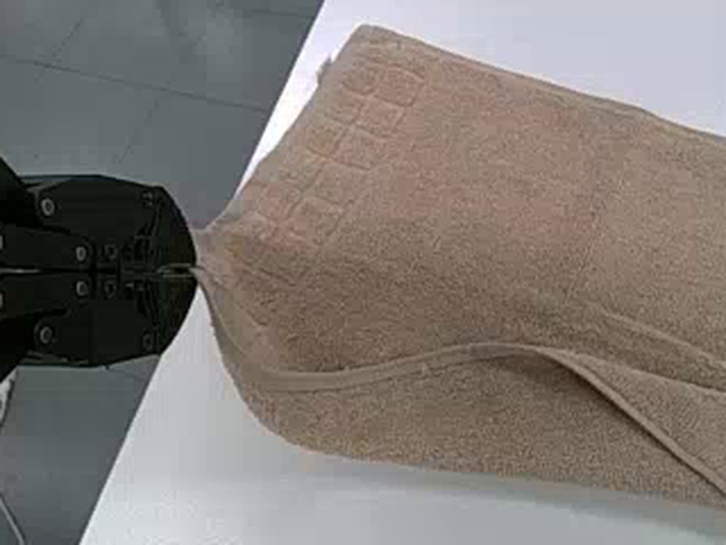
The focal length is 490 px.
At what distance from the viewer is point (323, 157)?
329mm

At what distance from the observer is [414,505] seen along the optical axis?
9.66 inches

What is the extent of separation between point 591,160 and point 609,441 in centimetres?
17.9

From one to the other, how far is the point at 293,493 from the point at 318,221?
155mm

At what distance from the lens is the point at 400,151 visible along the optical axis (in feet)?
1.084

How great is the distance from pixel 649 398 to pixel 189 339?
0.827ft

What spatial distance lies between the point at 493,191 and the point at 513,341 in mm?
100

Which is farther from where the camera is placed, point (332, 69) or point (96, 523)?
point (332, 69)

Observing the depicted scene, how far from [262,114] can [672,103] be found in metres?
1.255

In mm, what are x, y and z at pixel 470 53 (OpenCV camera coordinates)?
(82, -167, 373)

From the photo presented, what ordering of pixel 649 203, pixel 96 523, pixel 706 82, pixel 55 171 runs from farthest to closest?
pixel 55 171, pixel 706 82, pixel 649 203, pixel 96 523

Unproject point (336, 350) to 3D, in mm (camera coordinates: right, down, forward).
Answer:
(-14, 43, 272)

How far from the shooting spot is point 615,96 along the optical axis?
35.0 centimetres

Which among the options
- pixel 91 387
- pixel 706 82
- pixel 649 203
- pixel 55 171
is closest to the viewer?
pixel 649 203

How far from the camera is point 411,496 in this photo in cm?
24.8

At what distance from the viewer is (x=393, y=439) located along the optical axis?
0.253 m

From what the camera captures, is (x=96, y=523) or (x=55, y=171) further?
(x=55, y=171)

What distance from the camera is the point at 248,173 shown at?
337 mm

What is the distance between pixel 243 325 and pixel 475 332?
0.421 feet

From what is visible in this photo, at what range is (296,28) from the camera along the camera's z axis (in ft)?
5.190

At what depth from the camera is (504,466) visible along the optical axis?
0.806ft

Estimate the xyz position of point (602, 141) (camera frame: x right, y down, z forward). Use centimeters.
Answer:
(16.1, -8.8, 32.9)

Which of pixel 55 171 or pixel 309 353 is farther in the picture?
pixel 55 171
